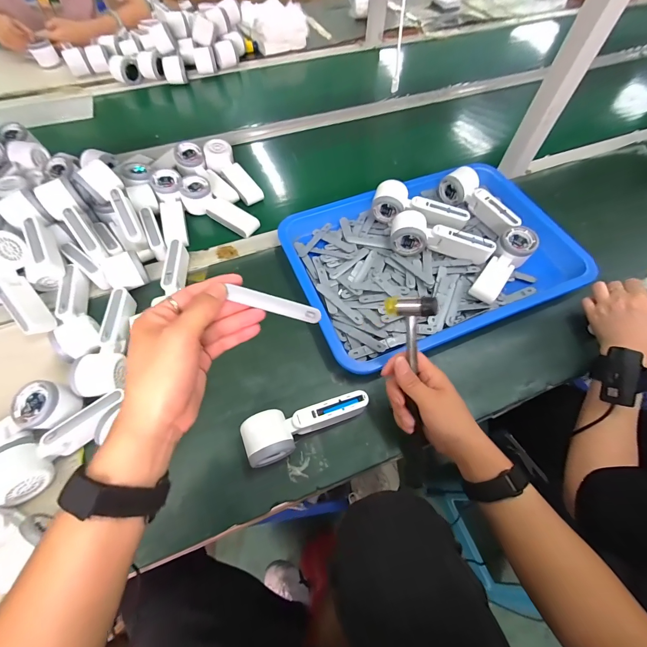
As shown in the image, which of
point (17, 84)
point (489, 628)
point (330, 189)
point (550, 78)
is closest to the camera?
point (489, 628)

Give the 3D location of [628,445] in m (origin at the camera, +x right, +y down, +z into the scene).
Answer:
(0.384, 0.153, 0.415)

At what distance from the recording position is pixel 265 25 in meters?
0.978

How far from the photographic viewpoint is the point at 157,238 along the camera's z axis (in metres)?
0.564

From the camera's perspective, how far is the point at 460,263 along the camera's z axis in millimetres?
558

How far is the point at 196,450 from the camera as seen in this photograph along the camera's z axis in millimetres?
434

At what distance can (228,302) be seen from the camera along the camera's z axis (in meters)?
0.288

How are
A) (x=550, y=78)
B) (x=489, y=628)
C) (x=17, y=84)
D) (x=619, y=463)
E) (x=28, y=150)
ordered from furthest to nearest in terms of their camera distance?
(x=17, y=84), (x=28, y=150), (x=550, y=78), (x=619, y=463), (x=489, y=628)

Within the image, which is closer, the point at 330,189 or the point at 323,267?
the point at 323,267

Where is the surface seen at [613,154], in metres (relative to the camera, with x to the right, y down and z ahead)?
(0.704, -0.412, 0.801)

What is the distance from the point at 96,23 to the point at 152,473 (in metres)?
1.470

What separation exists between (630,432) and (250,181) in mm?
741

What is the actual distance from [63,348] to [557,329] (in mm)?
744

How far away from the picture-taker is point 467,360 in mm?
486

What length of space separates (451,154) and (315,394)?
128.4 cm

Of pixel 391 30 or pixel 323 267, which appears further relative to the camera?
pixel 391 30

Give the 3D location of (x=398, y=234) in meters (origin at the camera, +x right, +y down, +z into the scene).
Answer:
(0.124, -0.147, 0.536)

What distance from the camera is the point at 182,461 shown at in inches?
16.62

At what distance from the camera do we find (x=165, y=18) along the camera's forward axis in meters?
0.928

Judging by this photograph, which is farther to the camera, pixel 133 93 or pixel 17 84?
pixel 17 84

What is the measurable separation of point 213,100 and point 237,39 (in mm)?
181

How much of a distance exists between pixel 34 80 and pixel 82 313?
1.118 meters

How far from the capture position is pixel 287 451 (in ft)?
1.322
